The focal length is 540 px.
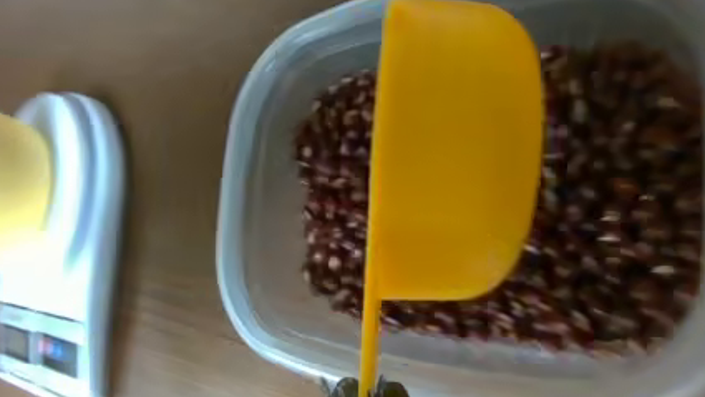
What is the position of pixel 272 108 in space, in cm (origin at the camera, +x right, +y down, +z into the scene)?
(-2.9, -3.3, 19.9)

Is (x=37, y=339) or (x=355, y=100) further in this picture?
(x=37, y=339)

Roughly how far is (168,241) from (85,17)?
0.829ft

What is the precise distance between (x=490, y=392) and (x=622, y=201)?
63 mm

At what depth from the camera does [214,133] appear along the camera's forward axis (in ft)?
1.098

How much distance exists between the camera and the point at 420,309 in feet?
0.613

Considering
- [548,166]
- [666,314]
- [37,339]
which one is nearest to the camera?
[666,314]

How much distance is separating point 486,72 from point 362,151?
0.319 ft

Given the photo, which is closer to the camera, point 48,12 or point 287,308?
point 287,308

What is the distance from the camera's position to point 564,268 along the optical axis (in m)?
0.155

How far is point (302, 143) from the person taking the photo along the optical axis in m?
0.206

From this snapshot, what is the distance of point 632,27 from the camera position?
140 mm

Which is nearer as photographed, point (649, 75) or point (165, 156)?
point (649, 75)

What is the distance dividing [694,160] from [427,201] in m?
0.086

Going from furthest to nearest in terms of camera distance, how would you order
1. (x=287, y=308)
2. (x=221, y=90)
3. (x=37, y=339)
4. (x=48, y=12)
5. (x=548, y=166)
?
(x=48, y=12) → (x=37, y=339) → (x=221, y=90) → (x=287, y=308) → (x=548, y=166)

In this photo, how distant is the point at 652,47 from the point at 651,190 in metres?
0.039

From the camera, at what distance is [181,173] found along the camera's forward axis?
0.350m

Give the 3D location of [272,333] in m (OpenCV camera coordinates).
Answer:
(-0.026, 0.044, 0.177)

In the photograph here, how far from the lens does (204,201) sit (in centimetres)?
33.0

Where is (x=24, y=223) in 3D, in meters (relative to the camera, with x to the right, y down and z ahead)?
(-0.210, 0.016, 0.353)

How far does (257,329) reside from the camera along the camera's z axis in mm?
178

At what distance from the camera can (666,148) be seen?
139 mm

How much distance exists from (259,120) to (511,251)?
12.4 cm
